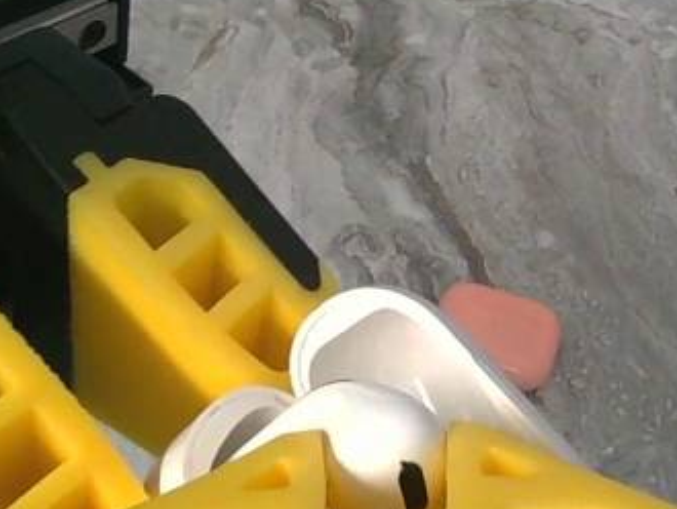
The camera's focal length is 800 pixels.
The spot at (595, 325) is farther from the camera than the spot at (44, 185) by eleven inches.
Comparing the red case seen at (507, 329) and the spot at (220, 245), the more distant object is the red case seen at (507, 329).
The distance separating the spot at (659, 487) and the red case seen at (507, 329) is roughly four inches.
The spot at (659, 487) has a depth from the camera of fourteen inches.
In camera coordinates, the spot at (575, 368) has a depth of fifteen inches.
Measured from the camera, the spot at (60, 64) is five inches away.
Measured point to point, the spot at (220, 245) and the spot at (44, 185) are one inch apart.
